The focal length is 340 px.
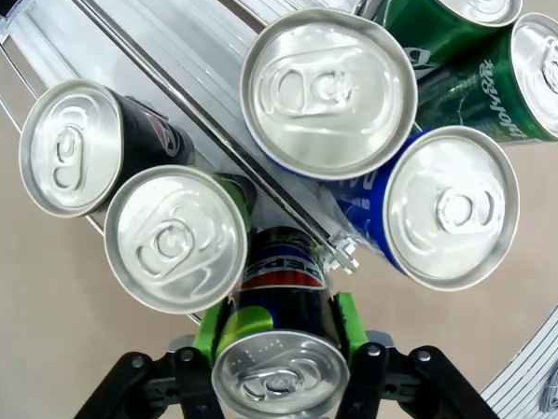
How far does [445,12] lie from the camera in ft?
0.299

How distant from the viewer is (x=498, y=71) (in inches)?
3.85

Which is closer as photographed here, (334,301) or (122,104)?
(122,104)

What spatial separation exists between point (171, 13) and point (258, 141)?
0.193m

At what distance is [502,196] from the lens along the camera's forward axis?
0.315 feet

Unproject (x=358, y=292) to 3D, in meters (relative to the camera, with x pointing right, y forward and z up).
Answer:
(0.060, 0.244, -0.063)

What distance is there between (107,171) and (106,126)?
0.016 metres

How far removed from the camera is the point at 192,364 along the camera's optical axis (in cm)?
9.5

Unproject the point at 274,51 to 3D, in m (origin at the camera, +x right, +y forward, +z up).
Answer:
(-0.001, 0.090, 0.045)

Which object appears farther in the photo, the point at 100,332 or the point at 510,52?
the point at 100,332

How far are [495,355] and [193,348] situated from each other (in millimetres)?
297

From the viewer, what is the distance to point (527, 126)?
3.87 inches

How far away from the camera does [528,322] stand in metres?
0.253

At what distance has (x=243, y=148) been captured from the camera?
226mm

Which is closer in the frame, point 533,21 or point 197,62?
point 533,21

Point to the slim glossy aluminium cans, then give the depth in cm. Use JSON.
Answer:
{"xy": [327, 92], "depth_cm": 9.0}

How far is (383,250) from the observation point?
0.099m

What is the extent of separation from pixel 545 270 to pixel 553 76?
24.4 centimetres
